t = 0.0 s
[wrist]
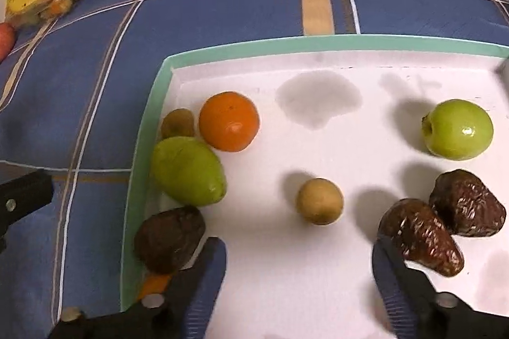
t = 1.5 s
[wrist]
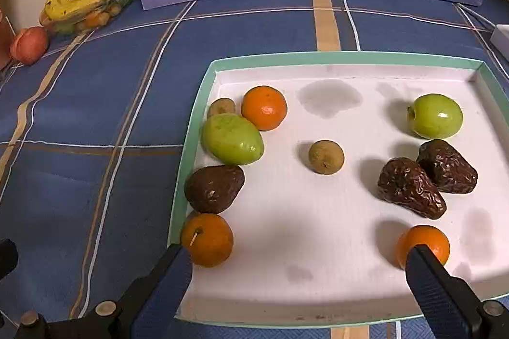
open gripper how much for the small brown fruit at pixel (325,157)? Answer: 27mm
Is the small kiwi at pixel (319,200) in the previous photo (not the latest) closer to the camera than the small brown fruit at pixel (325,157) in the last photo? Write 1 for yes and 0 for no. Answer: 1
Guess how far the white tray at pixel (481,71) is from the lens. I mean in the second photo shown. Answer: 264mm
